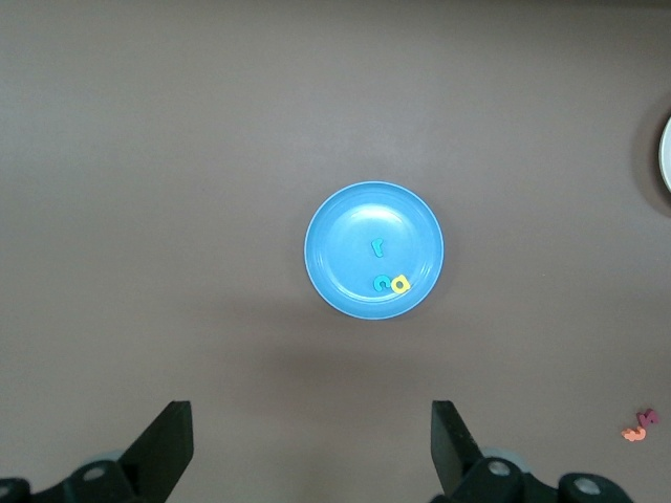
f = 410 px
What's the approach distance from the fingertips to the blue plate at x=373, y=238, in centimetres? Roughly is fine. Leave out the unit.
44

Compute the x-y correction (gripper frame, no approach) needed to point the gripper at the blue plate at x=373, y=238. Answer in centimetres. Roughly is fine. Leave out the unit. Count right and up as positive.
6, 5

